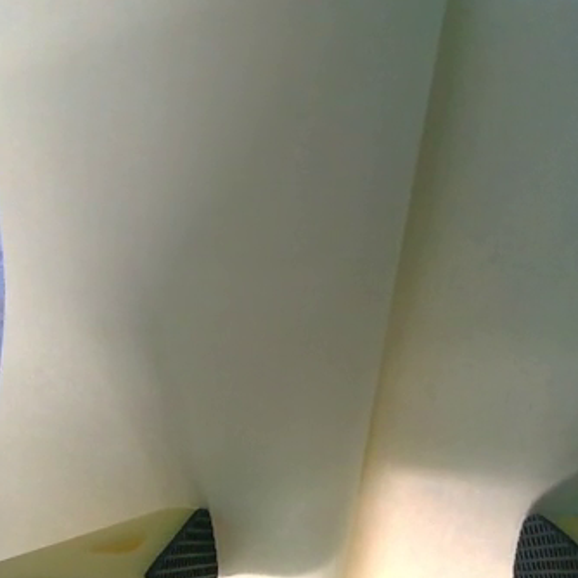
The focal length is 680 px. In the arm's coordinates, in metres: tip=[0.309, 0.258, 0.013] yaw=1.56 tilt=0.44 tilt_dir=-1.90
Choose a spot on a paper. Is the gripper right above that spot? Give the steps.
Paper: pixel (208, 44)
Where the gripper would land: (393, 517)
Gap right in the image ≈ -0.024 m
Gap up in the image ≈ 0.065 m
Image right, in the arm's axes = (cos(yaw), sin(yaw)) = (cos(1.56), sin(1.56)) = (0.011, 1.000)
Image up, in the arm's axes = (-sin(yaw), cos(yaw)) = (-1.000, 0.011)
Move = gap right × image right + gap up × image up = -0.024 × (0.011, 1.000) + 0.065 × (-1.000, 0.011) = (-0.065, -0.023) m
New position = tip + move = (0.309, 0.258) + (-0.065, -0.023) = (0.244, 0.235) m
Distance to move = √((-0.065)² + (-0.023)²) = 0.069 m
Lined up (within 0.02 m)? 0.069 ≥ 0.02, so no
